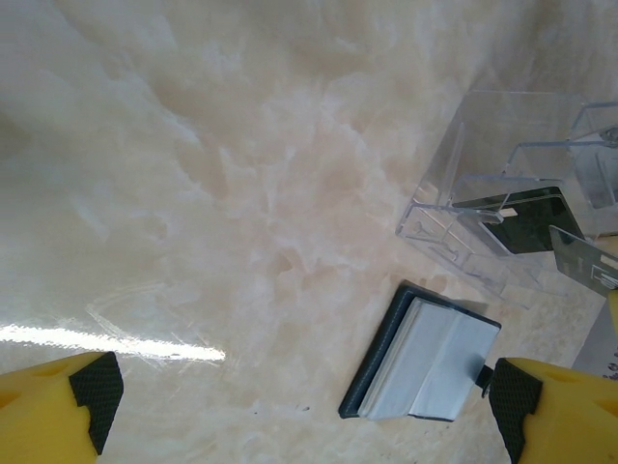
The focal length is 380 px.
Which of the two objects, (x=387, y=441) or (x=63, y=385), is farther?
(x=387, y=441)

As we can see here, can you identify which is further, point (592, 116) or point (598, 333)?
point (598, 333)

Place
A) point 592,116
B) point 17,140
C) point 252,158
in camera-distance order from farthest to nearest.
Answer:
point 592,116
point 252,158
point 17,140

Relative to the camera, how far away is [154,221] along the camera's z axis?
14.7 centimetres

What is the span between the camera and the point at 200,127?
14.6 cm

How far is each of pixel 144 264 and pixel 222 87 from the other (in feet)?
0.248

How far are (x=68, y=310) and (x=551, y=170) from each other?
0.230 m

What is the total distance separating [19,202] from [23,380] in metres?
0.069

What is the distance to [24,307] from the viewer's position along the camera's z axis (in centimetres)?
12.9

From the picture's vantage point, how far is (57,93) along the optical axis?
0.116 m

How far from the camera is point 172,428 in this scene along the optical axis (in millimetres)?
184

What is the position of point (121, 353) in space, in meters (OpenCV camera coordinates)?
(-0.075, 0.049, 0.156)

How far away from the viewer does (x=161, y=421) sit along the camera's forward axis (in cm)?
17.9

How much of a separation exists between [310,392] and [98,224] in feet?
0.548

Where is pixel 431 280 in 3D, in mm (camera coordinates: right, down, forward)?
(97, 34, 286)

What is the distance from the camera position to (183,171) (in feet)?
0.485

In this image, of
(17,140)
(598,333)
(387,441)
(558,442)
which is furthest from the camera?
(598,333)

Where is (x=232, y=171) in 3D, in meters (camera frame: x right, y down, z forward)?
(-0.030, -0.027, 0.160)

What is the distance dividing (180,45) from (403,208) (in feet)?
0.515

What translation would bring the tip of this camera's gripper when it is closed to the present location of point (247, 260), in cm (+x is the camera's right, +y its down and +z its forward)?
(-2.7, -2.2, 8.6)

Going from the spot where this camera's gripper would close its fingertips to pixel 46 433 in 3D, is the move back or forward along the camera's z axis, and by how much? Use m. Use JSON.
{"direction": "back", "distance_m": 0.025}

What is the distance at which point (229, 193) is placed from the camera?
163 millimetres

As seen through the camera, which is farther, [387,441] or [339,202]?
[387,441]

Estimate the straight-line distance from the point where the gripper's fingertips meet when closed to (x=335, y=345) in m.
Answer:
0.152

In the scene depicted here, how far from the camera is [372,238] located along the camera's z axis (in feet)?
0.751

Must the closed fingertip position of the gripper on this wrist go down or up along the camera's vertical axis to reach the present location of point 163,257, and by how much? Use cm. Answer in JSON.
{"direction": "up", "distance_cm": 2.5}

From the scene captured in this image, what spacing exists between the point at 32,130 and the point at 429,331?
0.886ft
